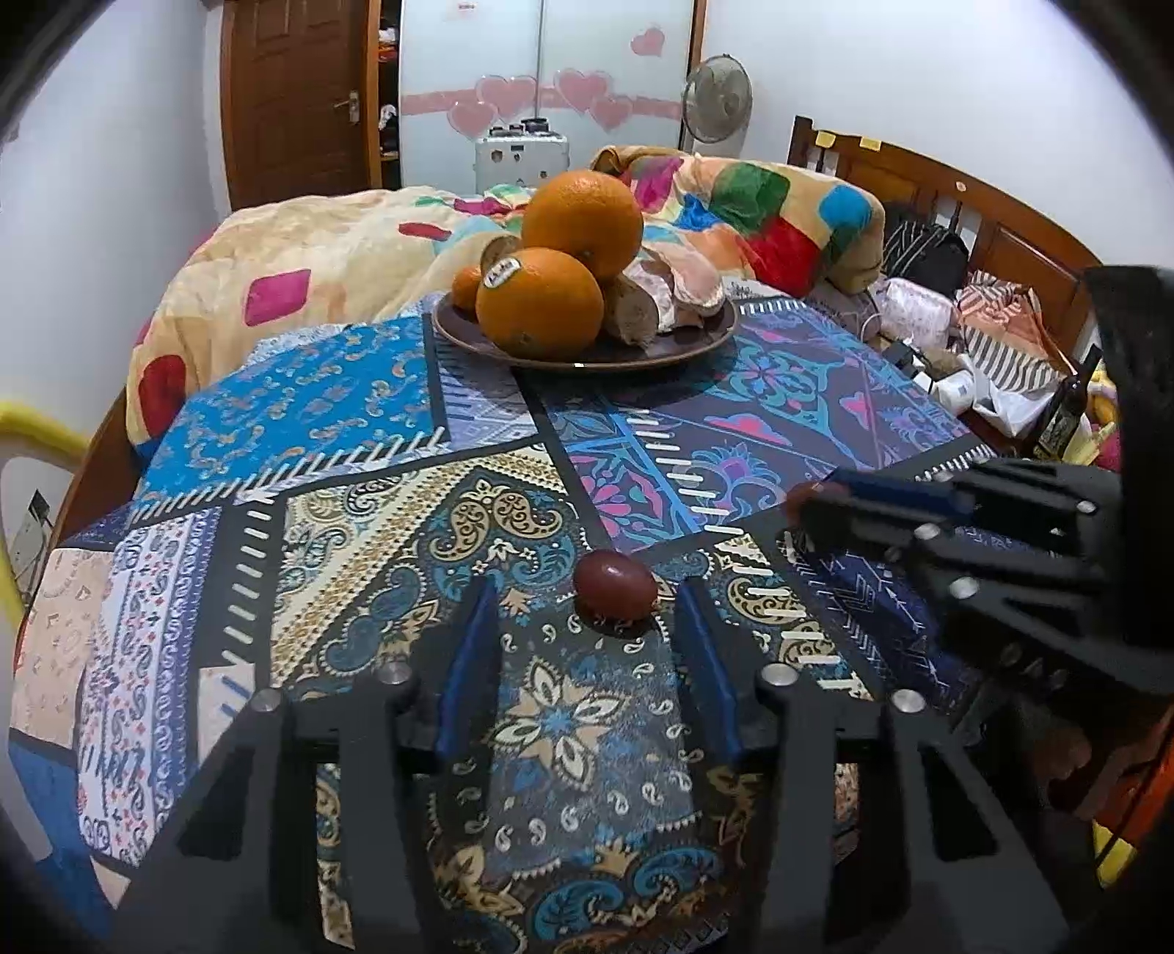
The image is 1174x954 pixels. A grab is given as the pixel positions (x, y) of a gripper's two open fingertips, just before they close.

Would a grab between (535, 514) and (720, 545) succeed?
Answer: No

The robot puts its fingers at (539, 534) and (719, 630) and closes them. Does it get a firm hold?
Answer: Yes

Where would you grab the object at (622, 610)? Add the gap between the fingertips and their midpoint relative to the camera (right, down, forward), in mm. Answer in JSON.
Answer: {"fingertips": [[609, 652], [619, 544]], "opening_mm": 41, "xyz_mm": [8, 37, 136]}

